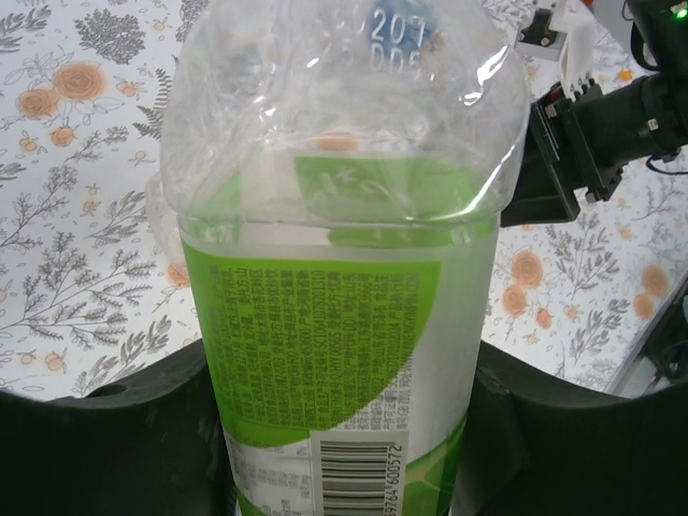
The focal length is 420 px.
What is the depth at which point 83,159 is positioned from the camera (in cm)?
37.0

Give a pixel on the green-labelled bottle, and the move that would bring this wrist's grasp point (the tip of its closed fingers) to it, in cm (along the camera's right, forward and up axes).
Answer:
[334,280], offset (-0.2, -8.9, 1.6)

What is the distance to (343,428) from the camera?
7.1cm

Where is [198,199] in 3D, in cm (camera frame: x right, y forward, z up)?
(-2.1, 6.1, 0.9)

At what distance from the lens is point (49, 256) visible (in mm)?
345

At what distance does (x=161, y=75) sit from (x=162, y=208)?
0.452ft

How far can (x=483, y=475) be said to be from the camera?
7.8 centimetres

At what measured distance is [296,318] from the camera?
6.3 cm

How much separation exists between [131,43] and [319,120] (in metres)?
0.447

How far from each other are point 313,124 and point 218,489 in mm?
83

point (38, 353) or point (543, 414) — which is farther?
point (38, 353)

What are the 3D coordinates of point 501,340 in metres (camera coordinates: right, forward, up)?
(0.166, 0.431, -0.084)

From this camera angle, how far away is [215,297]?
6.6 centimetres

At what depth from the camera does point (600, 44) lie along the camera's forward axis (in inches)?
23.35

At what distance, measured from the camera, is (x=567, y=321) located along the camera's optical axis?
0.457 meters

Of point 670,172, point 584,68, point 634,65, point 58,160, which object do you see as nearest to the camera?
point 584,68

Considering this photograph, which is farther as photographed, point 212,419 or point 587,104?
point 587,104

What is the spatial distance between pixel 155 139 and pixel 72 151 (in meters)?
0.070
